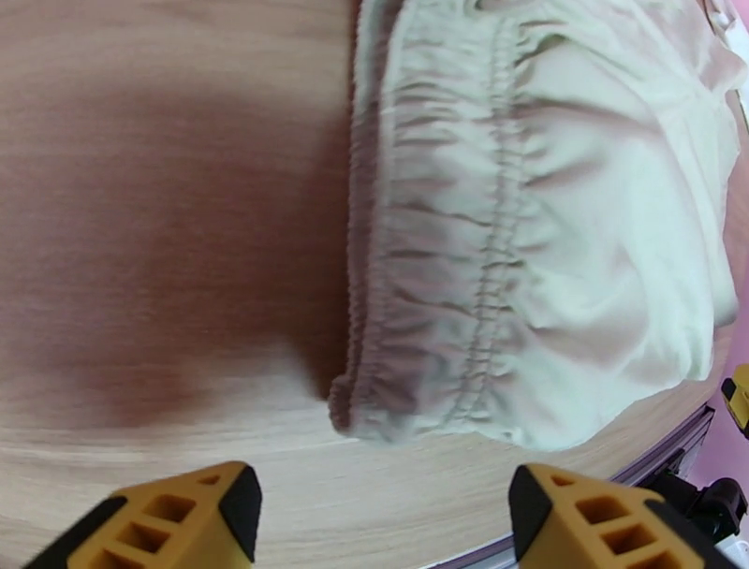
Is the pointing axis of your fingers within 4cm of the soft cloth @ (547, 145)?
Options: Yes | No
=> No
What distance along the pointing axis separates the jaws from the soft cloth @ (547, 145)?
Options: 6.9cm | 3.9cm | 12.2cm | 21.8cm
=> 6.9cm
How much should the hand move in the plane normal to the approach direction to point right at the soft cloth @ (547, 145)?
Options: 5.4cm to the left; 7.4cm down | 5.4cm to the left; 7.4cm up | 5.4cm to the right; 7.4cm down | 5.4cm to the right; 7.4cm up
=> 5.4cm to the right; 7.4cm up
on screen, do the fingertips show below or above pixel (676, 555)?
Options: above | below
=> above
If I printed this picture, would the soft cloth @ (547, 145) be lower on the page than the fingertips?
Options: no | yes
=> no
